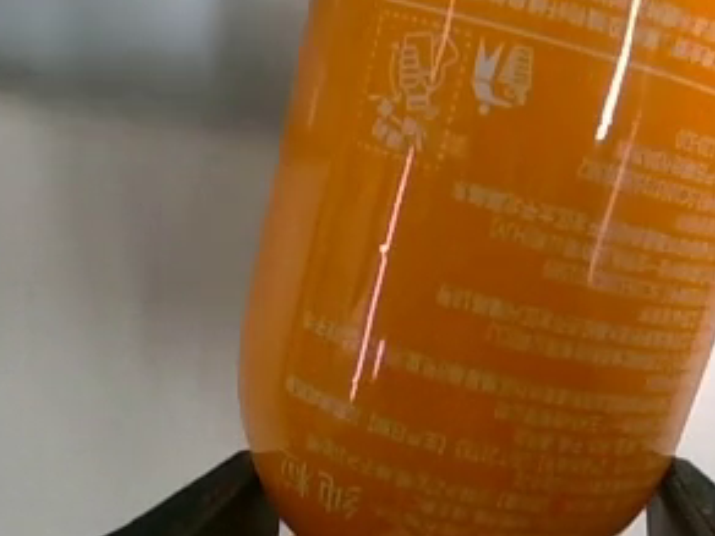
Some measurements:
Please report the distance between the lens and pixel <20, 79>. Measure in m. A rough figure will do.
~0.19 m
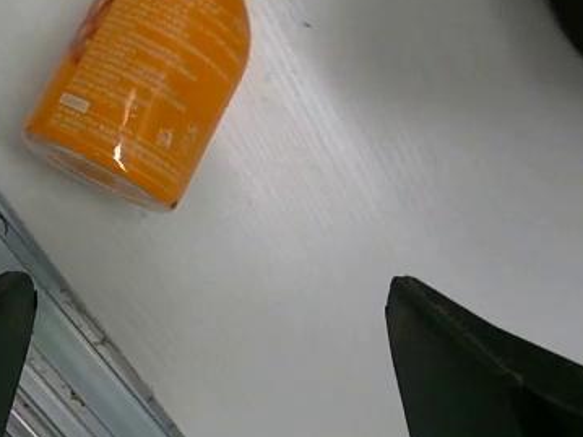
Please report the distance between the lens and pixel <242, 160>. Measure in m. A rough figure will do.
~0.29 m
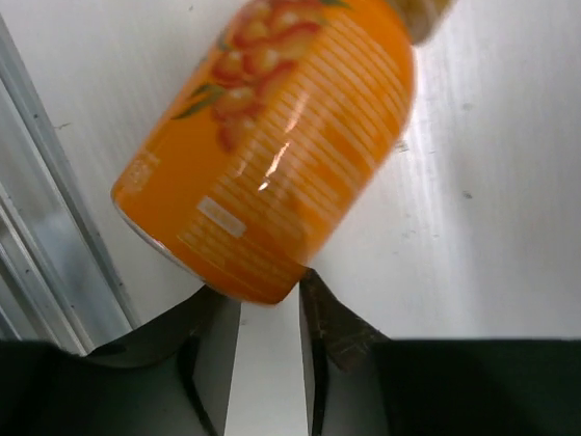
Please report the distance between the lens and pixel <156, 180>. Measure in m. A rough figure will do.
~0.10 m
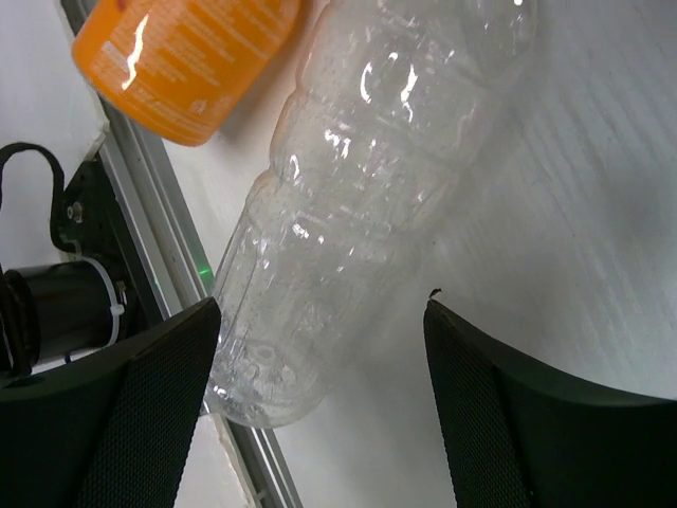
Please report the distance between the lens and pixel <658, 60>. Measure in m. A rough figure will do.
~0.11 m
